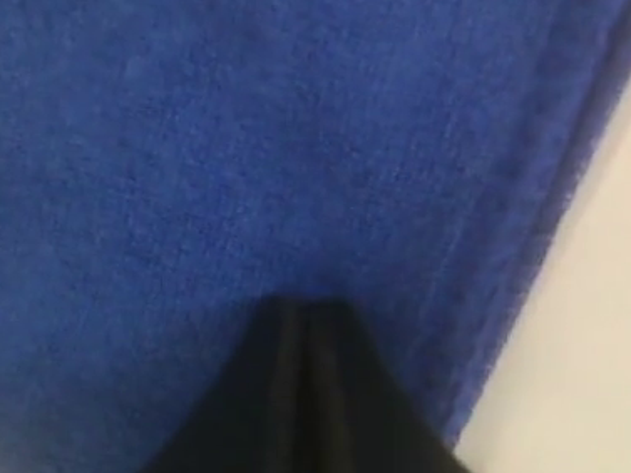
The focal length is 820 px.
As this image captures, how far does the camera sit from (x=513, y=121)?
10.7 centimetres

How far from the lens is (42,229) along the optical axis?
120 mm

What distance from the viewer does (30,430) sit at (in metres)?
0.128

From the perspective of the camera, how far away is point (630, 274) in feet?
0.378

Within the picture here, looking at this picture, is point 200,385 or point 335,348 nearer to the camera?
point 335,348

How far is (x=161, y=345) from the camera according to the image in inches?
4.78

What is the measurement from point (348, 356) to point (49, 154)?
0.171 feet

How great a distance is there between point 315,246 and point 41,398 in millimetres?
48

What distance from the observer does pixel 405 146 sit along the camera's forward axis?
4.30 inches

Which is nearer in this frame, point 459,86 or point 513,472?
point 459,86

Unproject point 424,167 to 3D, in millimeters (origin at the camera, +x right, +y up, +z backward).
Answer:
(15, 9, -110)

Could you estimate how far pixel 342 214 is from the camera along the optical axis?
11.3 centimetres

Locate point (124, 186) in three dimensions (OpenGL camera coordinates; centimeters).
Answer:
(-2.7, 0.7, -11.7)

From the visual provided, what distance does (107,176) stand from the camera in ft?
0.382

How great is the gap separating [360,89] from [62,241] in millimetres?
49

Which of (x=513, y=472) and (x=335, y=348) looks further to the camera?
(x=513, y=472)

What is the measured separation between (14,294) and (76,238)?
13 millimetres

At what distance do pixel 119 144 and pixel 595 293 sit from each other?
0.069m

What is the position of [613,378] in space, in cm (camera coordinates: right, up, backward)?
(4.2, -2.0, -12.0)

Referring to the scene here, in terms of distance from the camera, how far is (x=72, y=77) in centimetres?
11.4
